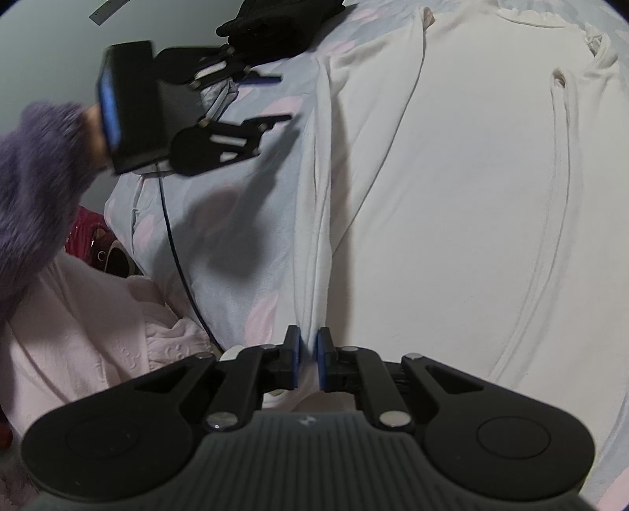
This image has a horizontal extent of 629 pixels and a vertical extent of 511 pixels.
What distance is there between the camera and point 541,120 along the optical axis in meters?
0.17

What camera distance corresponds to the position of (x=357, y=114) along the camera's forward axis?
0.913 feet

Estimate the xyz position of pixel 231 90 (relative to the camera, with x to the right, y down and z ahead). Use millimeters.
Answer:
(-134, -300, 431)

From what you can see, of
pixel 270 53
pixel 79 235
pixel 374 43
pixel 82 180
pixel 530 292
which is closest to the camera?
pixel 530 292

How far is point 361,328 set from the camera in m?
0.19

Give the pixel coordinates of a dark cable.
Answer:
(177, 255)

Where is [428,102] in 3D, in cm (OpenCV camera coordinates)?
(11.6, -15.9, 24.0)

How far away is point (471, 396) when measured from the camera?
6.2 centimetres

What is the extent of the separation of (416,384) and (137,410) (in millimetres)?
74

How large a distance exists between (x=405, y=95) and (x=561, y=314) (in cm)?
24.8

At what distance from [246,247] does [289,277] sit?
2.69 inches

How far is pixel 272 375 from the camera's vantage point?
0.296ft

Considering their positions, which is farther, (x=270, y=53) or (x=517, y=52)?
(x=270, y=53)

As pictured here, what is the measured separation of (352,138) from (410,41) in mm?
199

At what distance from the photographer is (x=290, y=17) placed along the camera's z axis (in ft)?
1.10

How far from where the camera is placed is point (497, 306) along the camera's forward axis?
0.15 meters

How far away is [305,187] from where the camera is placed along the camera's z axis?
189mm

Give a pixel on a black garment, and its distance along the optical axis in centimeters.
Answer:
(275, 24), 35.6 centimeters

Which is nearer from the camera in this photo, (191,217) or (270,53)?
(191,217)
